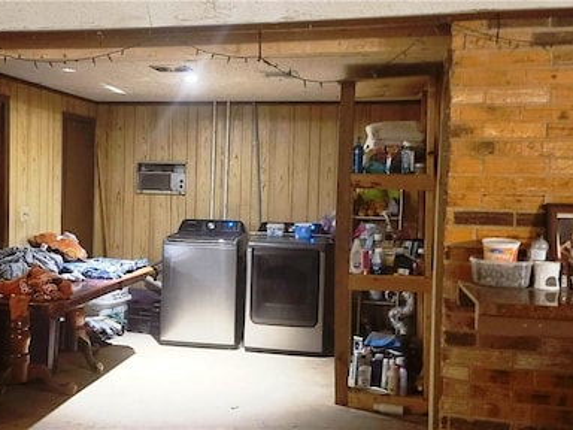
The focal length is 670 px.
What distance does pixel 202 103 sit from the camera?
225 inches

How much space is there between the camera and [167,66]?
12.9ft

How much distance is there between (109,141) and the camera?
5.87m

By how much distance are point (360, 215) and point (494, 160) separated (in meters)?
2.24

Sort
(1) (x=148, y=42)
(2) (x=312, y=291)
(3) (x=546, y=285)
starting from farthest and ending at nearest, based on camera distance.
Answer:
(2) (x=312, y=291)
(1) (x=148, y=42)
(3) (x=546, y=285)

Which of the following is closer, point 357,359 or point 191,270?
point 357,359

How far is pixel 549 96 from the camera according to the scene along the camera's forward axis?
2721mm

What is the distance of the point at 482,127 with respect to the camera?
9.02 ft

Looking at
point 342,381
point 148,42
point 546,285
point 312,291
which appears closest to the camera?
point 546,285

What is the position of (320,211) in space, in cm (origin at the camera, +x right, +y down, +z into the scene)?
(28, -3, 567)

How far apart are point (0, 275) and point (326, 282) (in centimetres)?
230

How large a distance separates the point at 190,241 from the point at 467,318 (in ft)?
8.88

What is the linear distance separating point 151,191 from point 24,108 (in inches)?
59.3

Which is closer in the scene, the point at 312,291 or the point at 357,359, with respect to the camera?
the point at 357,359

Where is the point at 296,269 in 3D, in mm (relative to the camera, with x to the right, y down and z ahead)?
(68, 401, 4972)

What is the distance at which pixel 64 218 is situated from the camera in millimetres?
5321

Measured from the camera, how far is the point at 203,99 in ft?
18.2

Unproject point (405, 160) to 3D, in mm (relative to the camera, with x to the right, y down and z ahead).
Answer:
(648, -301, 3790)

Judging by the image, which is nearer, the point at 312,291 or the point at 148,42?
the point at 148,42

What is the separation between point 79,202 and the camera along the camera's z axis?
221 inches

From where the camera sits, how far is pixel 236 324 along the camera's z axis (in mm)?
5113

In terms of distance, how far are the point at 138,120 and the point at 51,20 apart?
3.02 m

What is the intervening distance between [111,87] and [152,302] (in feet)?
5.90
